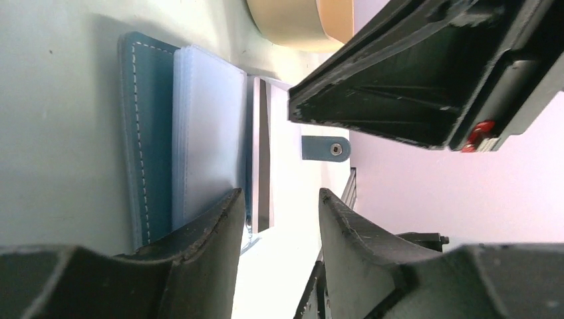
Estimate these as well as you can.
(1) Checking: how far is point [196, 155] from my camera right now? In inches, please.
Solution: ~4.3 inches
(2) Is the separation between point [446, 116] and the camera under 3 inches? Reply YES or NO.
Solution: NO
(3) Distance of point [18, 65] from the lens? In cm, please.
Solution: ~6.7 centimetres
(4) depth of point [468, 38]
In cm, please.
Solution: ~11.7 centimetres
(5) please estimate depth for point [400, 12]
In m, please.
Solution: ~0.126 metres
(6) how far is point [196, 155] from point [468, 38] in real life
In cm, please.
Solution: ~12.0 centimetres
